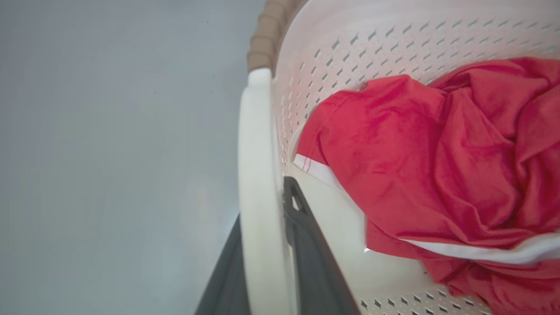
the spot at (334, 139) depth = 17.9 centimetres
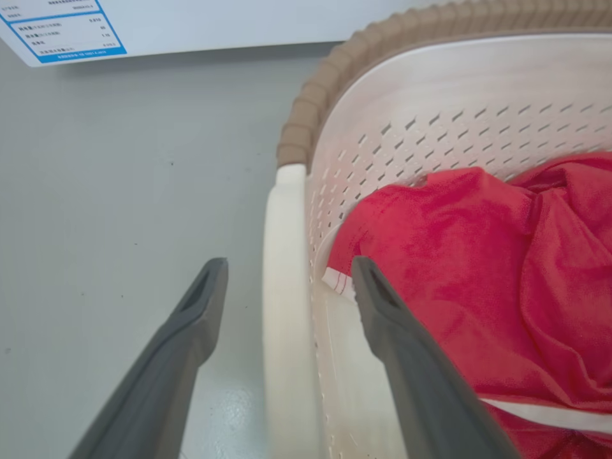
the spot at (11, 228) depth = 23.3 centimetres
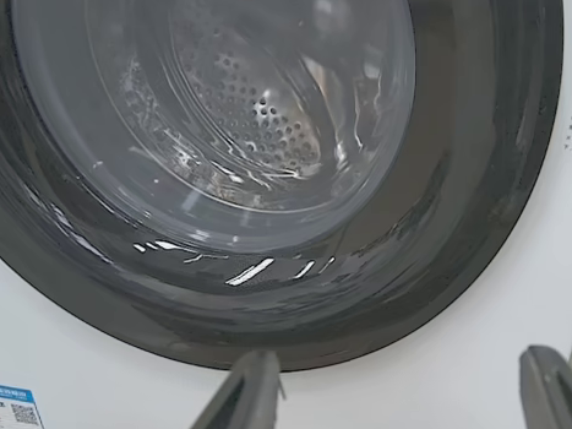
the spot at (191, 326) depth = 55.4 centimetres
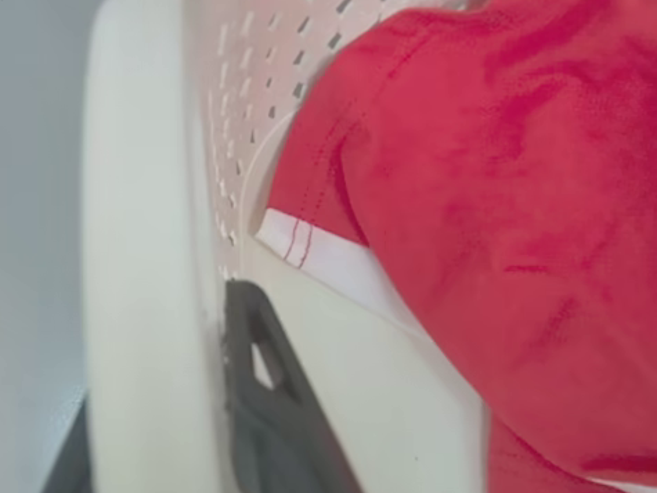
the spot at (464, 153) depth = 17.8 centimetres
